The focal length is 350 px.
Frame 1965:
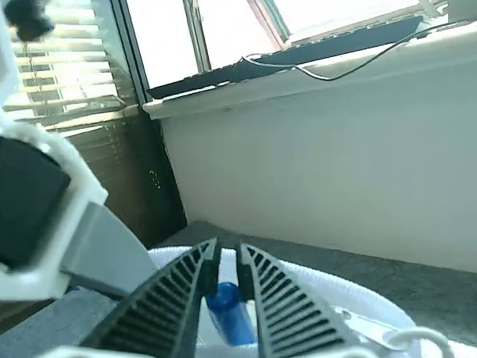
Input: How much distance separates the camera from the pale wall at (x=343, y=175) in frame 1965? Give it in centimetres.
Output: 49.1 centimeters
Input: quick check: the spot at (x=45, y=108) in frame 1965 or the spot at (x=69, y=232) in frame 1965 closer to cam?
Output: The spot at (x=69, y=232) in frame 1965
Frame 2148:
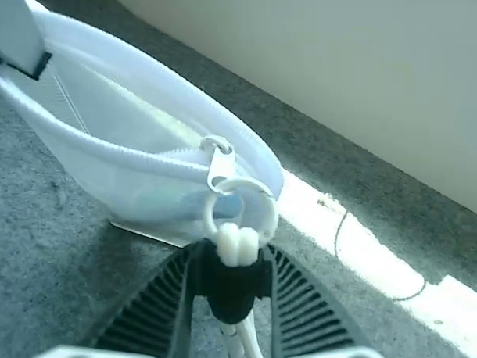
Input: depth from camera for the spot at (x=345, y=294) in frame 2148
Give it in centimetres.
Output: 30.9 centimeters
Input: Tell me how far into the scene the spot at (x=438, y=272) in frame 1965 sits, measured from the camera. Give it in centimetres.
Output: 42.2 centimeters
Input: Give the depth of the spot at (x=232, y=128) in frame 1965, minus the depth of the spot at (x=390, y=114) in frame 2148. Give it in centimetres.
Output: 17.7 centimeters
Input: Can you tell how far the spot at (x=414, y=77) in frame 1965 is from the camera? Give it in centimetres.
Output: 38.0 centimeters
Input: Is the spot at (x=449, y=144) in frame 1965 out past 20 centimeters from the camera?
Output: Yes
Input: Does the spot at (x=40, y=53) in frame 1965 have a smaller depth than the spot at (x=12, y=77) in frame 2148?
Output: No
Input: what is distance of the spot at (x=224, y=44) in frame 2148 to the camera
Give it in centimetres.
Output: 54.1 centimeters
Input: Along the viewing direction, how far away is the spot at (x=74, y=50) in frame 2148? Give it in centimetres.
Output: 15.8 centimeters
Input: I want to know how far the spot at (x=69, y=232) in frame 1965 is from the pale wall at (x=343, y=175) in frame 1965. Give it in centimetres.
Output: 41.6 centimeters
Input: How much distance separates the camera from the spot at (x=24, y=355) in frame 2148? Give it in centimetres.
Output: 23.3 centimeters
